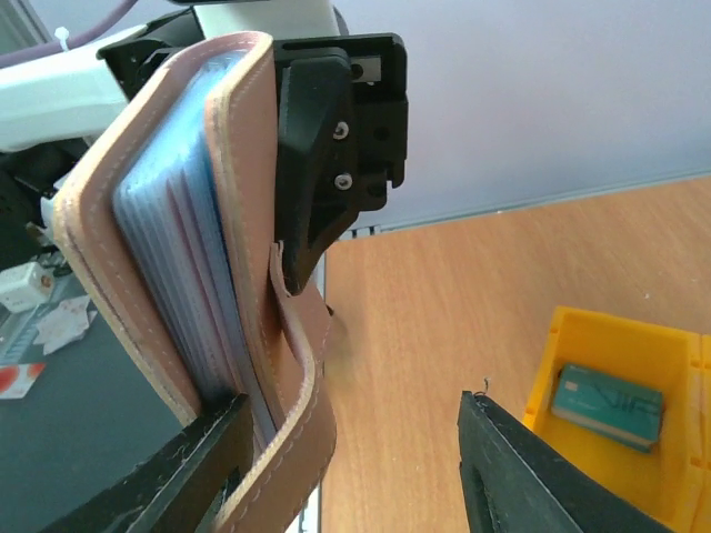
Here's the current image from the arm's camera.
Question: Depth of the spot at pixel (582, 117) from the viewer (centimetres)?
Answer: About 65.2 cm.

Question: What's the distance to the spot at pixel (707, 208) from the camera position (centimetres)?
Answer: About 59.1 cm.

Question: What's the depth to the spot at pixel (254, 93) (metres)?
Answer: About 0.078 m.

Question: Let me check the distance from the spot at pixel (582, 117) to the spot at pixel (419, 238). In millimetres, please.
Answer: About 306 mm.

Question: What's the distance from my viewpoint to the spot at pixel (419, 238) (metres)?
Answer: About 0.666 m.

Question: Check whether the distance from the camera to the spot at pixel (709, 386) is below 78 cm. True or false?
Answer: True.

